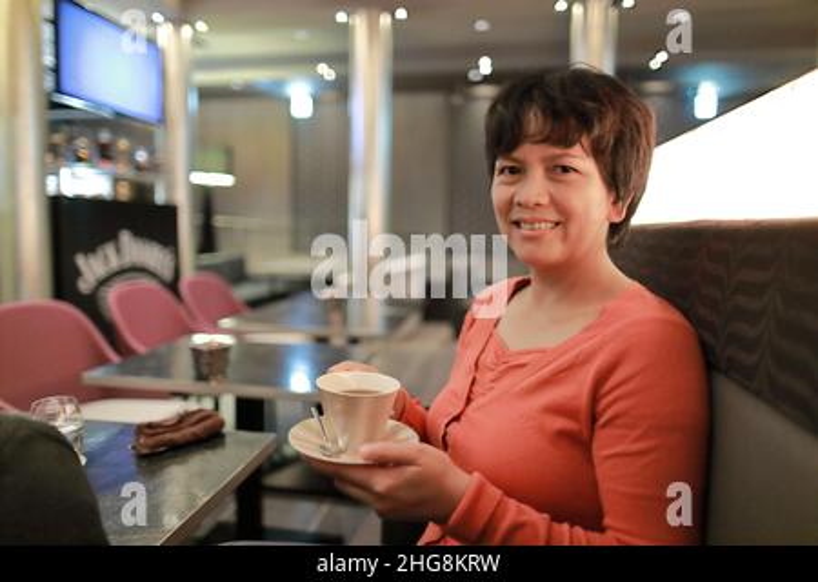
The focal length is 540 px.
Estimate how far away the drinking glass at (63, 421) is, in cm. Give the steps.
Edges: (30, 405), (87, 460)
Physical size ~ 14.3 cm
Size in the image = sqrt((87 - 30)**2 + (460 - 405)**2) = 79 px
Depth = focal length * physical size / size in the image = 540 * 14.3 / 79 = 97.7 cm
